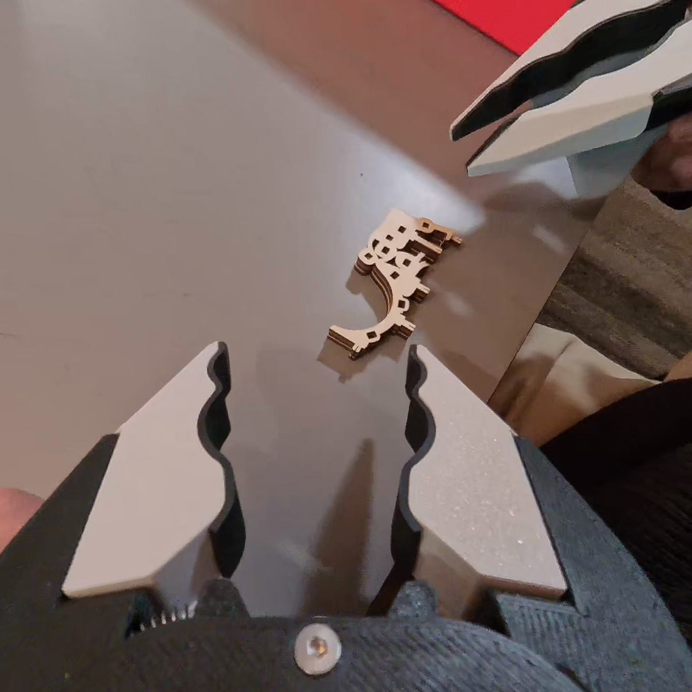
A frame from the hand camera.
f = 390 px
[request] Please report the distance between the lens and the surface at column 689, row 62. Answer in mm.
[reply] approximately 157 mm
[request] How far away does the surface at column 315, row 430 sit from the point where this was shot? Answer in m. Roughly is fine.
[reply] approximately 0.16 m
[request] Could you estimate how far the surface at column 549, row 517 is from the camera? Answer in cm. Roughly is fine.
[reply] approximately 7 cm
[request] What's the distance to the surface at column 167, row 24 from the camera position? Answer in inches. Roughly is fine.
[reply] approximately 10 in
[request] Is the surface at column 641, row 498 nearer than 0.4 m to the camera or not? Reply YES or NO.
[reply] YES
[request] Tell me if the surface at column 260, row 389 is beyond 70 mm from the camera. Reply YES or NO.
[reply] YES
